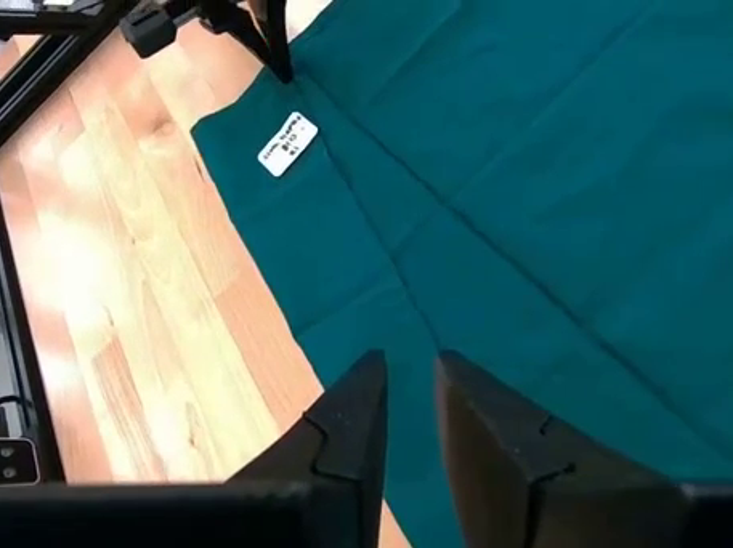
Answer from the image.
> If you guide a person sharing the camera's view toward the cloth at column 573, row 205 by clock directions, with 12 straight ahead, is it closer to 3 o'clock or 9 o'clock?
3 o'clock
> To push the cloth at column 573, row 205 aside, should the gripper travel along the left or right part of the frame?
right
